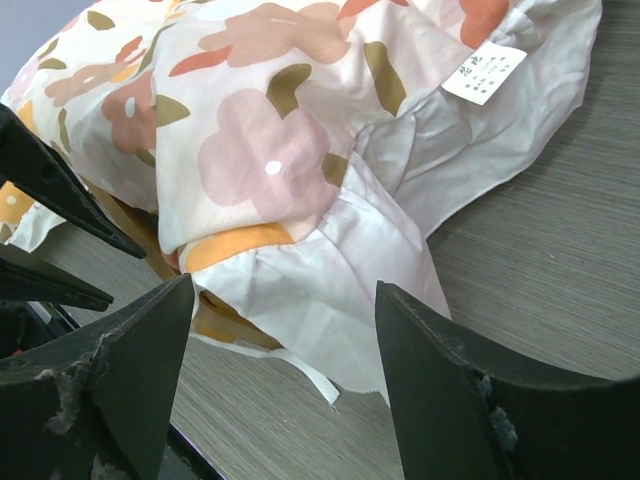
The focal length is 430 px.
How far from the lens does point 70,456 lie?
0.067 m

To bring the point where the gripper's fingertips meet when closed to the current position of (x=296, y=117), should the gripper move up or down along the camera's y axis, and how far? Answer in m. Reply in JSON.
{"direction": "up", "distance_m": 0.068}

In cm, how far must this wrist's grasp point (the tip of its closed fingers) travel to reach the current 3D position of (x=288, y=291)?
2.8

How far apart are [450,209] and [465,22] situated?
0.348 ft

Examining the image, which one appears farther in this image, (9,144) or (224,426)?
(224,426)

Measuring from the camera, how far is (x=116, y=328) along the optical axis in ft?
0.309

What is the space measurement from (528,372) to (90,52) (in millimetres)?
394

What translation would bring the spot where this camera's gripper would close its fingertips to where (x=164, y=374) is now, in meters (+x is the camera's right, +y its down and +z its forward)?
(-0.030, 0.020, -0.032)

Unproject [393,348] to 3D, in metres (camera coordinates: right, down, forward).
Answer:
(0.021, 0.031, 0.124)

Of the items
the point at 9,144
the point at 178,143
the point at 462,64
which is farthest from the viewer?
the point at 462,64

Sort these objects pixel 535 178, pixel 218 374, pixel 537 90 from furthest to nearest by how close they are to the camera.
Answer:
pixel 218 374 → pixel 535 178 → pixel 537 90

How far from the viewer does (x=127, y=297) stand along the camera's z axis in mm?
405

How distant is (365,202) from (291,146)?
38 millimetres

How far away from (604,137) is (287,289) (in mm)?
235

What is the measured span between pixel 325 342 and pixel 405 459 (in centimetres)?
8.2

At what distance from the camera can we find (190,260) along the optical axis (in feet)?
0.581

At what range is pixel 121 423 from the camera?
8.7 centimetres

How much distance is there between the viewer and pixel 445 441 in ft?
0.281

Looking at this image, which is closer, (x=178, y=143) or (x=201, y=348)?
(x=178, y=143)

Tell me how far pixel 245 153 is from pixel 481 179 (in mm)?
155

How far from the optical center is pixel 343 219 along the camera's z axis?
17.8cm

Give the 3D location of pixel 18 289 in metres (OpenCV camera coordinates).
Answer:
(-0.135, 0.022, 0.183)

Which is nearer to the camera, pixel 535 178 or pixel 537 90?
pixel 537 90

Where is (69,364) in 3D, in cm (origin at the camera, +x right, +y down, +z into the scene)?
(-4.4, 2.2, 7.2)

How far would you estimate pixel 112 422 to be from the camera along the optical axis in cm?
8.2

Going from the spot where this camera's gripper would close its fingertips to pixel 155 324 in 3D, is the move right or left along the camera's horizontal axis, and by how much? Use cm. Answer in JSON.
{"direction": "left", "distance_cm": 2.9}

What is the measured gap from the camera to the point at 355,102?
19.0 cm
